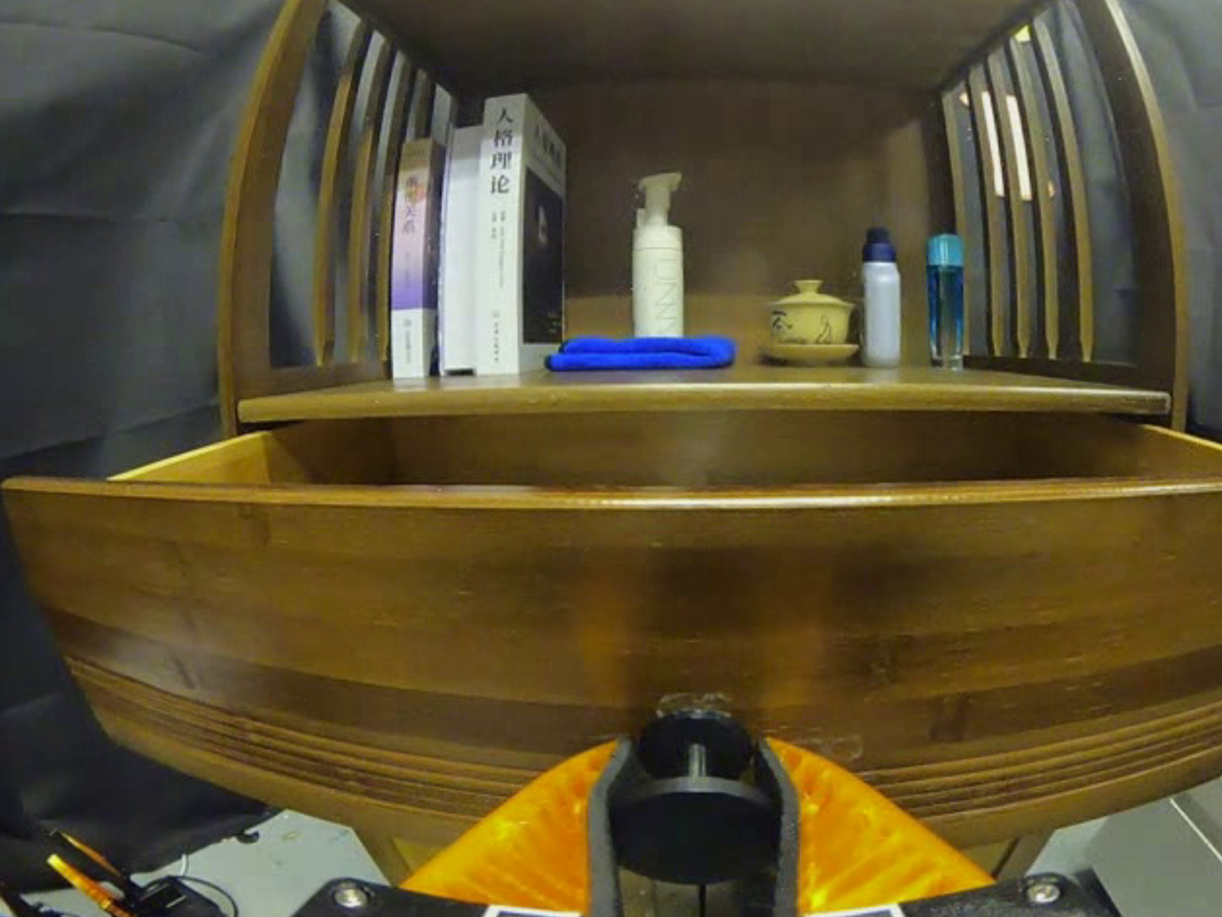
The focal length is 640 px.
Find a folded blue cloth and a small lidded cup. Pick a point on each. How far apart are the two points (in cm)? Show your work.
Folded blue cloth: at (643, 353), depth ≈ 48.2 cm
Small lidded cup: at (814, 316), depth ≈ 50.1 cm
Difference in the image plane ≈ 14.4 cm
Depth difference = 50.1 - 48.2 = 1.9 cm
Distance = √(difference in the image plane² + depth difference²) = √(14.4² + 1.9²) = 14.5 cm
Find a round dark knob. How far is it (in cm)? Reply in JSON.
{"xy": [693, 806], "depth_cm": 11.2}
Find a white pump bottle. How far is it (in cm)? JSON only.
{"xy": [656, 267], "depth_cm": 50.6}
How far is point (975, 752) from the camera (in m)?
0.154
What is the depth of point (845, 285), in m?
0.611
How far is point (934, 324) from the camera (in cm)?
53.9
